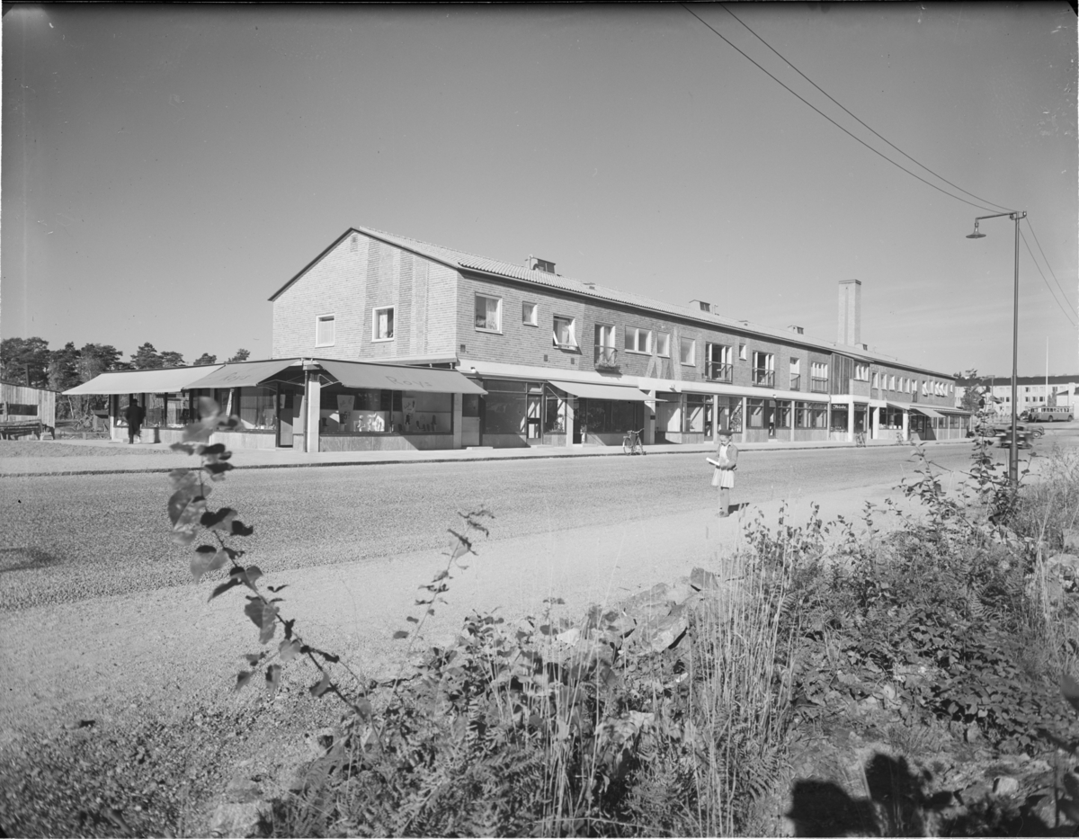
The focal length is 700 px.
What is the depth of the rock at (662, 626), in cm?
367.2
